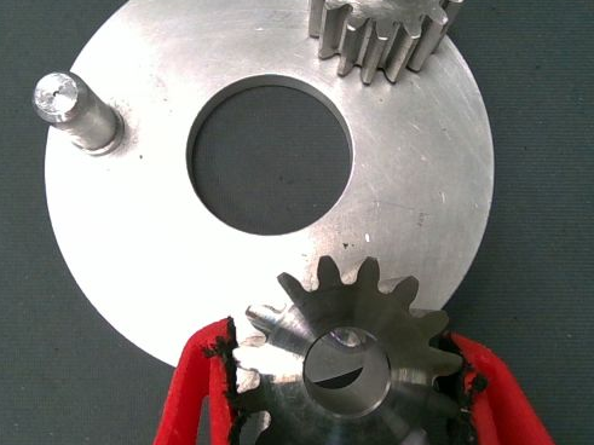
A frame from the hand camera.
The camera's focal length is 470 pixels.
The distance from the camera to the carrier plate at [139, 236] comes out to 13.3 cm.
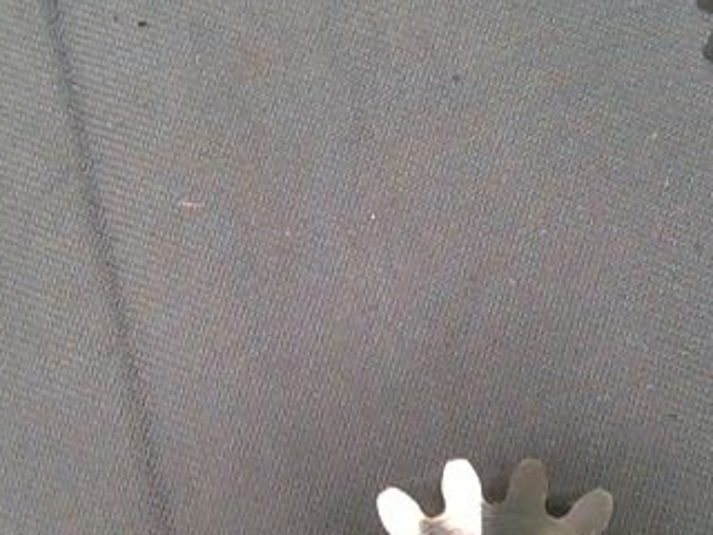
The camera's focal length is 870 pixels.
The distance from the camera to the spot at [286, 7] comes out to 13.9 cm.
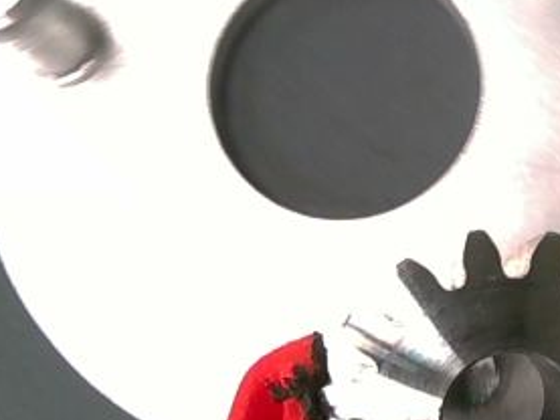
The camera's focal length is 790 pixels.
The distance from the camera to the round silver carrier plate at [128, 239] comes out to 14.1 cm.
